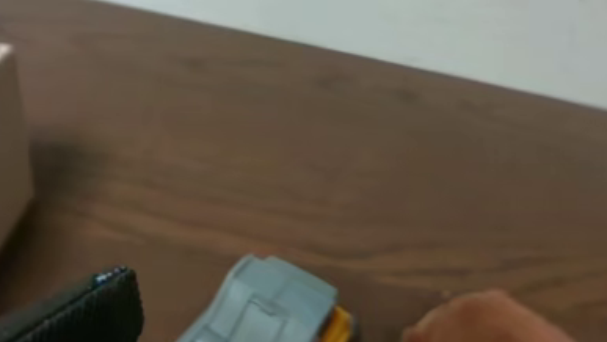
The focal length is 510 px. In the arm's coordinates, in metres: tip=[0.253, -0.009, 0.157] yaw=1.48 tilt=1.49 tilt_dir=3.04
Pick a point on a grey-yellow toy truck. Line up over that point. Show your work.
Grey-yellow toy truck: at (253, 336)
Going straight down, the gripper lands: below the picture
Error right in the picture ≈ -0.031 m
Error up in the picture ≈ 0.065 m
Picture right, in the arm's axes = (cos(yaw), sin(yaw)) = (cos(1.48), sin(1.48)) = (0.091, 0.996)
Picture up, in the arm's axes = (-sin(yaw), cos(yaw)) = (-0.996, 0.091)
Move = error right × picture right + error up × picture up = -0.031 × (0.091, 0.996) + 0.065 × (-0.996, 0.091) = (-0.068, -0.025) m
Target = tip + move = (0.253, -0.009) + (-0.068, -0.025) = (0.185, -0.034) m
Length of the move = √((-0.068)² + (-0.025)²) = 0.072 m
Lined up before moving (within 0.02 m)? 0.072 ≥ 0.02, so no
